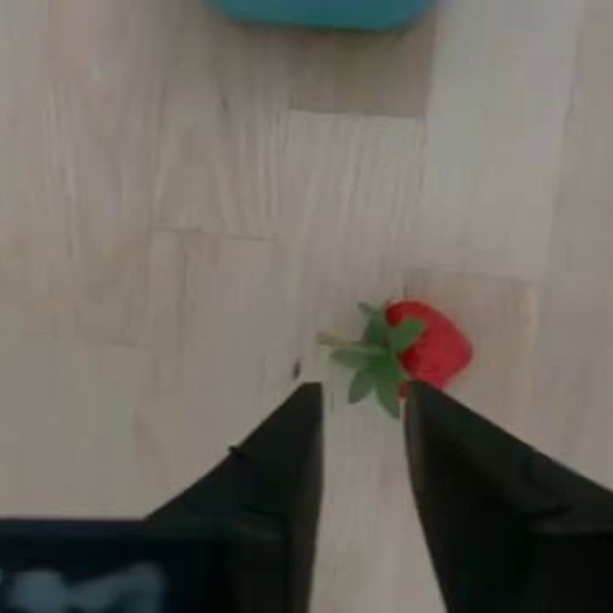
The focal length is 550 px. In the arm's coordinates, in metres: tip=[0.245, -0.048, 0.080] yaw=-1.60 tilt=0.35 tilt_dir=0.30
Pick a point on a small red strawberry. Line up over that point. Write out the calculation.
Small red strawberry: at (411, 348)
Where the gripper would land: (366, 357)
Gap right in the picture ≈ 0.014 m
Gap up in the picture ≈ 0.003 m
Picture right, in the arm's axes = (cos(yaw), sin(yaw)) = (cos(-1.60), sin(-1.60)) = (-0.029, -1.000)
Picture up, in the arm's axes = (-sin(yaw), cos(yaw)) = (1.000, -0.029)
Move = gap right × picture right + gap up × picture up = 0.014 × (-0.029, -1.000) + 0.003 × (1.000, -0.029) = (0.003, -0.014) m
Goal = tip + move = (0.245, -0.048) + (0.003, -0.014) = (0.248, -0.062) m
Length of the move = √(0.003² + (-0.014)²) = 0.014 m
Lined up before moving (within 0.02 m)? 0.014 < 0.02, so yes
